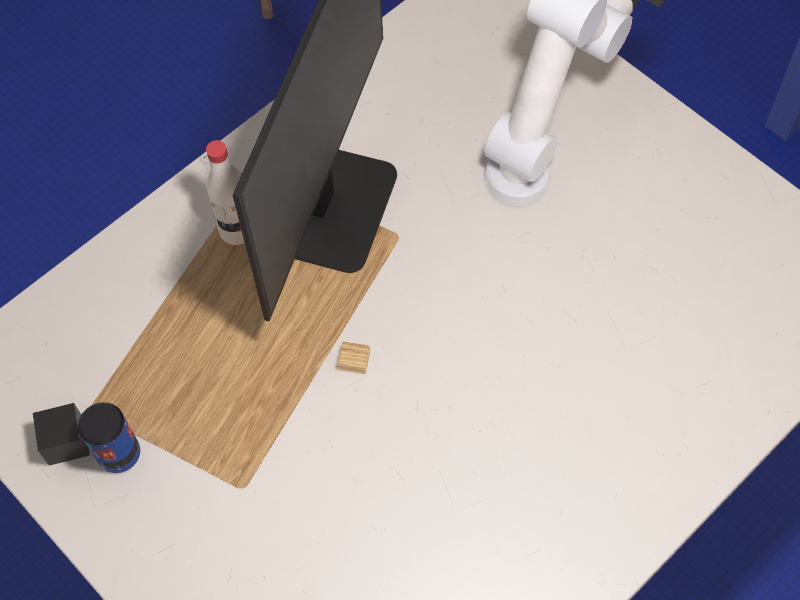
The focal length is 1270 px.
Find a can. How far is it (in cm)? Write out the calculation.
Position in the image: (109, 437)
Opposite edges: (90, 450), (128, 425)
Apparent span = √((128 - 90)² + (450 - 425)²) = 45 px
Physical span ≈ 6.4 cm
Distance from the camera = focal length × physical span / apparent span = 1270 × 6.4 / 45 = 180.6 cm
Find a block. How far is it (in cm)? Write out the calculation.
Position in the image: (354, 357)
Opposite edges: (339, 355), (368, 360)
Apparent span = √((368 - 339)² + (360 - 355)²) = 29 px
Physical span ≈ 4.6 cm
Distance from the camera = focal length × physical span / apparent span = 1270 × 4.6 / 29 = 201.4 cm
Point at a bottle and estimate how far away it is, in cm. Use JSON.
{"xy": [223, 192], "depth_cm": 194.2}
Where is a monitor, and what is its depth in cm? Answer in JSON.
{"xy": [309, 153], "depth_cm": 185.1}
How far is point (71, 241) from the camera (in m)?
3.068
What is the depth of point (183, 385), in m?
1.957
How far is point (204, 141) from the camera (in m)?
3.198
